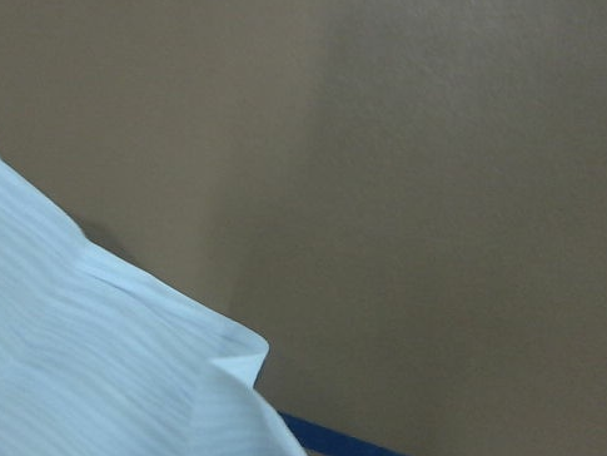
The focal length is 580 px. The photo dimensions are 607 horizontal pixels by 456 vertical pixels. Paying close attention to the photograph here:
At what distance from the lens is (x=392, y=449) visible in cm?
21.2

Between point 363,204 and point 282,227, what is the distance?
0.103 feet

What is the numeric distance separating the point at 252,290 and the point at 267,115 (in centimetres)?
6.7

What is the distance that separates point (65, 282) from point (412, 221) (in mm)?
135

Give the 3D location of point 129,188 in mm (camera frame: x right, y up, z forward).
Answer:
(-68, 15, 223)

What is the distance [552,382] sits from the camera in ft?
0.686

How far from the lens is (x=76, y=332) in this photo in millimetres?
221

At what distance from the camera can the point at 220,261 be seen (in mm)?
220

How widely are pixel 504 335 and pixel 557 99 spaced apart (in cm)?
8.6

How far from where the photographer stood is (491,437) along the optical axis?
0.688 feet

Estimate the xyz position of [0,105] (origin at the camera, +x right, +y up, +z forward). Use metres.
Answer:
(-0.124, 0.050, 0.229)

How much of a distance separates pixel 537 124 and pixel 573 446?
113mm

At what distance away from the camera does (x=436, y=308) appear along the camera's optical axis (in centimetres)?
21.3

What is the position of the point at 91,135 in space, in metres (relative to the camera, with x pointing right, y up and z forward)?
(-0.084, 0.037, 0.226)

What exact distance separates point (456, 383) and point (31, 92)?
0.199 meters

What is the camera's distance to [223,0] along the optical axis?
0.223m

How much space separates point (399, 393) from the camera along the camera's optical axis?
213 millimetres

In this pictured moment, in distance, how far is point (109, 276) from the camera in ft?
0.722
